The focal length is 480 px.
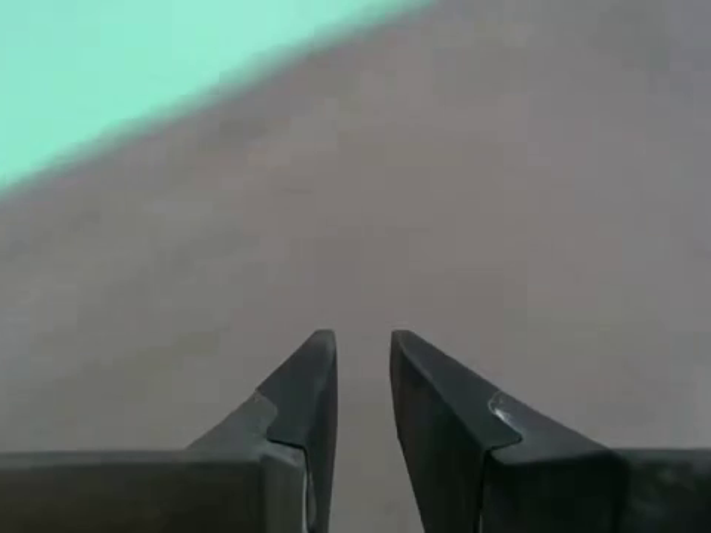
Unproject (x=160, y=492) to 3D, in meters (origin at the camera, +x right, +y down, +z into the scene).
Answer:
(-0.015, 0.017, 0.035)

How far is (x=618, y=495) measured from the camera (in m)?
0.038

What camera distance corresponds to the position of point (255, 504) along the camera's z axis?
3.5 cm

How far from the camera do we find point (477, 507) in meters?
0.062

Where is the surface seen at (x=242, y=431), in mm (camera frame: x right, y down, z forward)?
(-15, 22, 61)

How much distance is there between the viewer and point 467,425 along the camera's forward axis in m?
0.065

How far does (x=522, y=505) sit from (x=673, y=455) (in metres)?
0.019

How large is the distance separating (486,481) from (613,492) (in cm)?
2.3

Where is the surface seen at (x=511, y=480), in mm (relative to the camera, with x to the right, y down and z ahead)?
(17, 23, 53)

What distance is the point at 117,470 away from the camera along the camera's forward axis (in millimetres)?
34

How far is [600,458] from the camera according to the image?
0.039 m

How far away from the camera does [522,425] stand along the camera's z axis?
6.5 centimetres

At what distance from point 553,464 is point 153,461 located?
0.116 ft

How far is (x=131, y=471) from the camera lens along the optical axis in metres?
0.034

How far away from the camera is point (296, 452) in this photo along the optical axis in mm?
56
